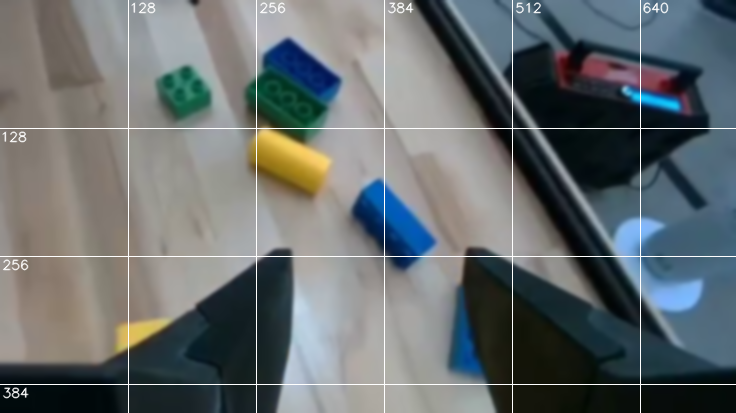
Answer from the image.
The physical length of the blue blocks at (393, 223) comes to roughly 2.5 inches.
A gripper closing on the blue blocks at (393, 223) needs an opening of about 1.4 inches.
